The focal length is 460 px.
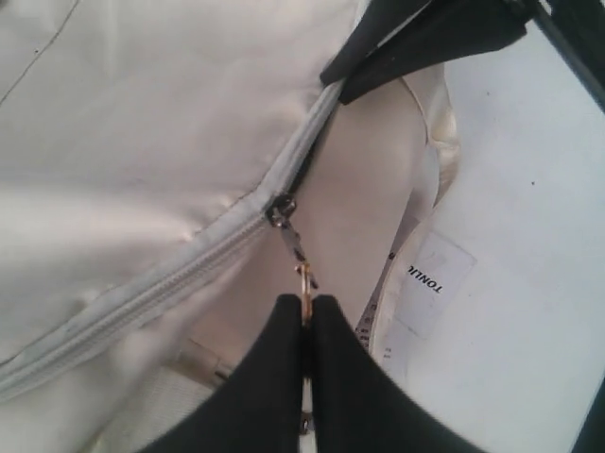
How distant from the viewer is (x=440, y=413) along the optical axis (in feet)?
0.91

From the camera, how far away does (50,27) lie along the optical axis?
310mm

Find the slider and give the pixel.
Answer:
(281, 209)

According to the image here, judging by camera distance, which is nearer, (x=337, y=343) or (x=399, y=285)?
(x=337, y=343)

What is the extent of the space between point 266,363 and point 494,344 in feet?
0.83

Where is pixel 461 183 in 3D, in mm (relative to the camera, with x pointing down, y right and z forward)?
(-17, 120, 348)

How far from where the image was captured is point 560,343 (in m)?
0.29

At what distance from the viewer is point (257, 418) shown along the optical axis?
67mm

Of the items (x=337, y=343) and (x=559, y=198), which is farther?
(x=559, y=198)

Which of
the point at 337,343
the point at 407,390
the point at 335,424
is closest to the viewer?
the point at 335,424

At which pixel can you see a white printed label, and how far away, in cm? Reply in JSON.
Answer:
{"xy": [430, 284], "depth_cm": 31.2}

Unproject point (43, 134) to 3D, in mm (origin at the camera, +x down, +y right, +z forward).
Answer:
(-42, -152, 278)

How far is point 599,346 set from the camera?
11.57 inches

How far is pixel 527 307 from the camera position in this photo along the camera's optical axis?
305 mm

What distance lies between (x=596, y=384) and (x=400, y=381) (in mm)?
119

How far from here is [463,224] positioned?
1.089ft

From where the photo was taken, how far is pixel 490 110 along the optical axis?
37.7cm

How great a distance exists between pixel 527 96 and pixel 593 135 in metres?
0.06

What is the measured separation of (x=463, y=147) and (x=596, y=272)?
12.4 cm
